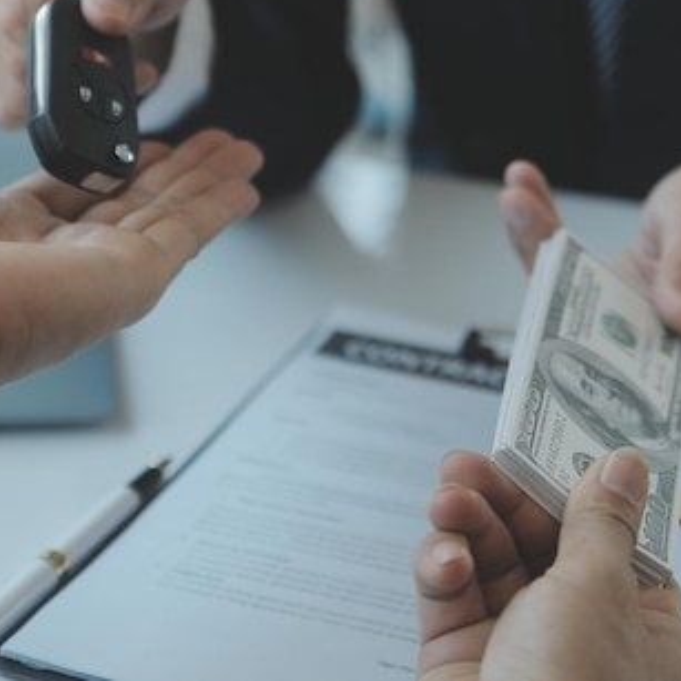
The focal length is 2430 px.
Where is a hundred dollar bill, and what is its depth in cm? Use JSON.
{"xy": [600, 393], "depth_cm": 91.8}
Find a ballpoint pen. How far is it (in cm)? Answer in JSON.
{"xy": [52, 568], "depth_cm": 90.9}
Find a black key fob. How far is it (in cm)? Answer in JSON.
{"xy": [80, 96], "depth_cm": 95.3}
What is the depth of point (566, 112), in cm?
141.1
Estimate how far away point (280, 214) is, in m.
1.239
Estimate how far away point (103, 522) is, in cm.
93.7
